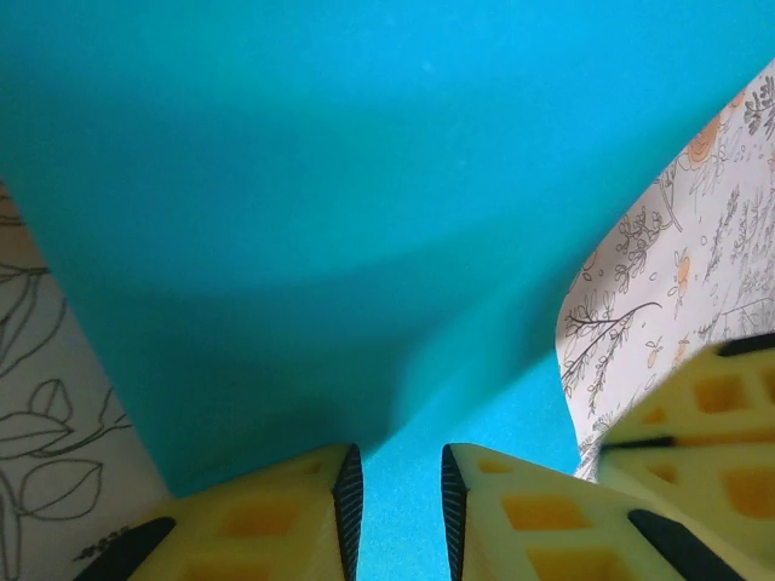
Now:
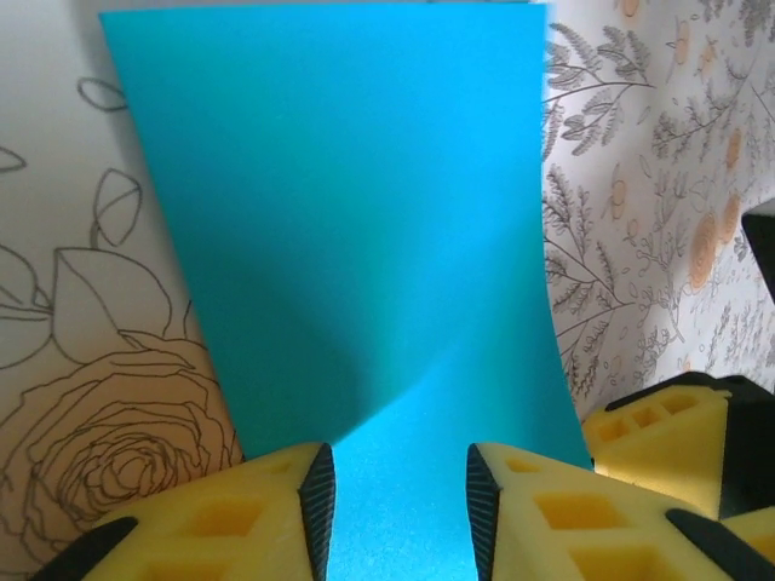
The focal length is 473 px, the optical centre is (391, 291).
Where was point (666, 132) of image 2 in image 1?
out of view
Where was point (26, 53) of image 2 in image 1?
out of view
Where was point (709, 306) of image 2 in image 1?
[712, 188]
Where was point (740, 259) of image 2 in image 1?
[752, 132]
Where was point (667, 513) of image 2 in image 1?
on the gripper
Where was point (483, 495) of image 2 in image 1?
on the gripper
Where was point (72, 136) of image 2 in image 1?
out of view
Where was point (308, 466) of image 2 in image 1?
on the gripper
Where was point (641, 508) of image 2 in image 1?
on the gripper
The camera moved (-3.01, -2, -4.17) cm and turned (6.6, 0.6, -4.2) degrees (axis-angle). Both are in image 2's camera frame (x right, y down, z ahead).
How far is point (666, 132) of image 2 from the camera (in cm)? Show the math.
In image 1: out of view, so can't triangulate
Depth by eye ≈ 18.1 cm
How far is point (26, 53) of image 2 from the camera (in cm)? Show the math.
In image 1: out of view, so can't triangulate
Depth by eye ≈ 5.6 cm
